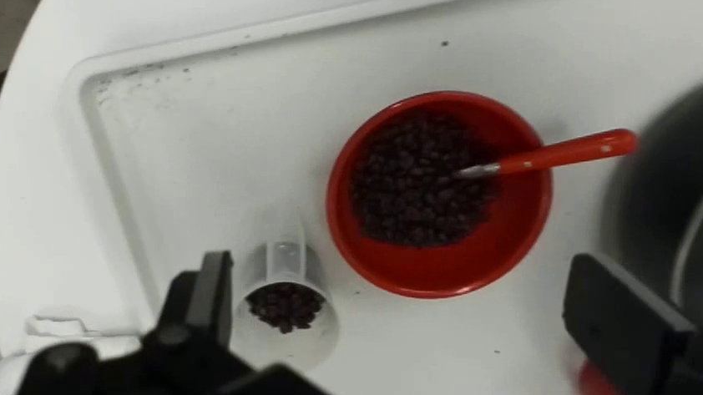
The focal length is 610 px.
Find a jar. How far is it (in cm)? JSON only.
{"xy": [285, 261], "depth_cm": 47.1}
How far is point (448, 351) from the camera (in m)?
0.56
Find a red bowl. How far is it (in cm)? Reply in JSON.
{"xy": [413, 270], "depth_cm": 49.3}
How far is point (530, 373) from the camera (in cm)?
56.6
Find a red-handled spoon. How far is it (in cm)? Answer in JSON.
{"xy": [568, 150], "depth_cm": 41.4}
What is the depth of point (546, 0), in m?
0.45
